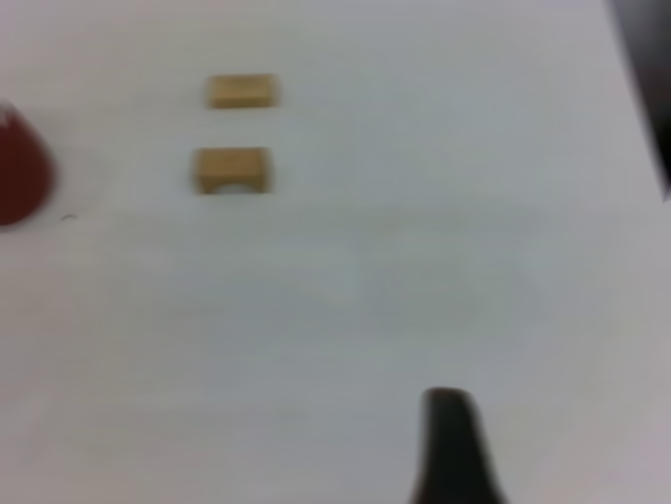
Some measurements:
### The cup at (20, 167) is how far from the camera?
approx. 51 centimeters

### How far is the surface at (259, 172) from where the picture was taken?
approx. 54 centimeters

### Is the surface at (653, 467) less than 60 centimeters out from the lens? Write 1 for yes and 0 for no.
1

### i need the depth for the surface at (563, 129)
approx. 59 centimeters

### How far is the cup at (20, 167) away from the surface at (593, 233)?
approx. 47 centimeters

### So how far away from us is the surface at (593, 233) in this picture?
approx. 54 centimeters

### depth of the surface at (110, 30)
approx. 66 centimeters

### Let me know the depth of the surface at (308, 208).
approx. 55 centimeters

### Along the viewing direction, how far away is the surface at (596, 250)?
approx. 53 centimeters

